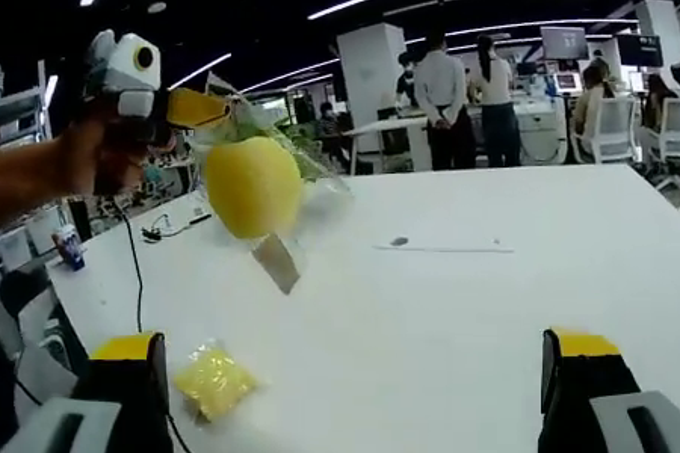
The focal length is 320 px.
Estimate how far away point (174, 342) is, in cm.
45.8
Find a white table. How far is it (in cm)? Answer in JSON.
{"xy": [473, 338], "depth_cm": 37.0}
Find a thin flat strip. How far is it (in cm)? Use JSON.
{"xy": [443, 249], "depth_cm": 61.6}
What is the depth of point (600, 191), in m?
0.687
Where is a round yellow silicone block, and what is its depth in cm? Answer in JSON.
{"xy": [251, 184], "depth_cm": 21.2}
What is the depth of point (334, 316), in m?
0.484
